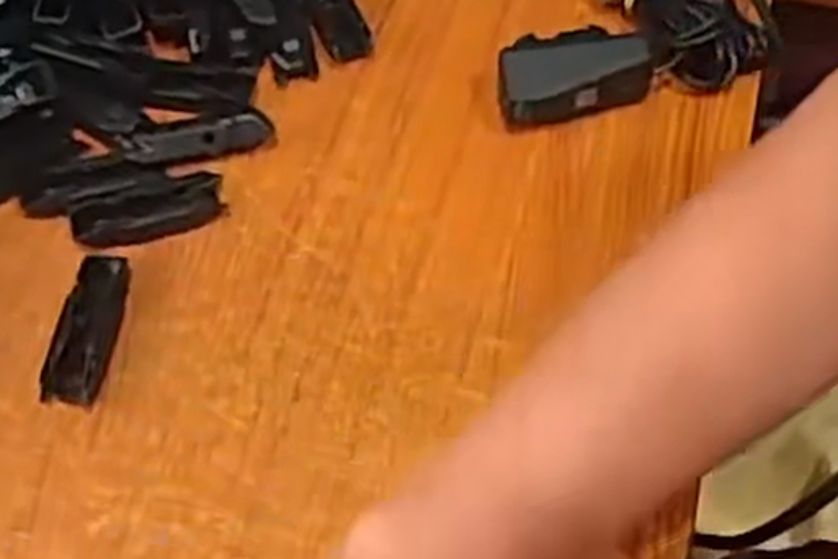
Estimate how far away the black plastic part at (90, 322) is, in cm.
48.5
